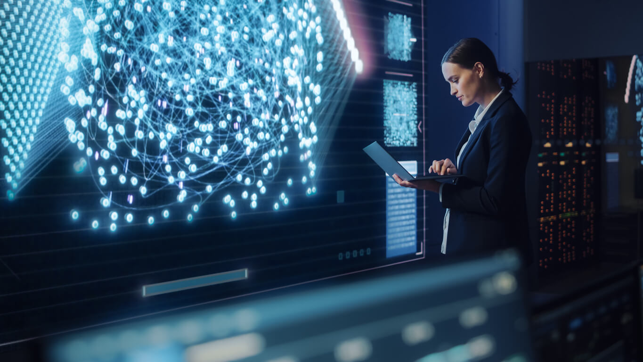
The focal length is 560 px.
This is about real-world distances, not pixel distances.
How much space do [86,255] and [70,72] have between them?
2.58 ft

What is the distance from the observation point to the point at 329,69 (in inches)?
132

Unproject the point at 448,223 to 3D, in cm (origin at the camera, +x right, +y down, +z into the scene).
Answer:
(42, 14, 186)

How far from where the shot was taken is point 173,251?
8.81 feet

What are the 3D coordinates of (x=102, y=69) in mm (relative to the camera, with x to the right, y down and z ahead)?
(-954, -486, 2430)

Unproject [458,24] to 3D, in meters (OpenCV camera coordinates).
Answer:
(0.93, -1.07, 3.79)

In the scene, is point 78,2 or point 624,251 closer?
point 78,2

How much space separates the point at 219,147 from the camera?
9.23 feet

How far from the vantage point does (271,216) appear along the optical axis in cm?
308

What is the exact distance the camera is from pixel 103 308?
2451mm

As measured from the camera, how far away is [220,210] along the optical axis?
2846mm

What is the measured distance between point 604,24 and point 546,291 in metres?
1.76

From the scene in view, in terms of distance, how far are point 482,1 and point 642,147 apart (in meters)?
1.56

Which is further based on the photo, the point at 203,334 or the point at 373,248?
the point at 373,248

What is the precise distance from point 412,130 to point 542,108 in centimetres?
98

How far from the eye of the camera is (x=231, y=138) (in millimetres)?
2869

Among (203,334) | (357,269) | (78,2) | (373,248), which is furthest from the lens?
(373,248)

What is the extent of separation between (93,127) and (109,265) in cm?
62

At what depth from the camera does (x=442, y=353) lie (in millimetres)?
497

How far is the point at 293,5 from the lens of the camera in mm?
3150

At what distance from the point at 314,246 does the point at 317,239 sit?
0.04m

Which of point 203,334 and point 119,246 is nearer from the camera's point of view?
point 203,334

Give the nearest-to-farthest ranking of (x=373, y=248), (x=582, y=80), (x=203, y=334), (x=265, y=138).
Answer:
(x=203, y=334) < (x=265, y=138) < (x=373, y=248) < (x=582, y=80)
